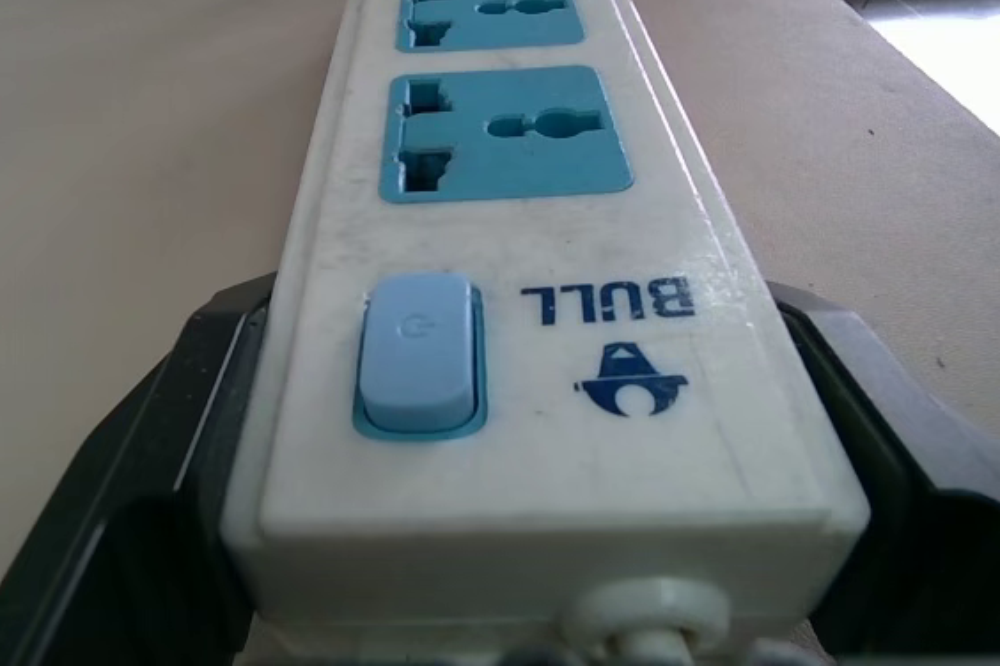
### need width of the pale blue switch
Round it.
1 cm

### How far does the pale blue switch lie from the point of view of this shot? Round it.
6 cm

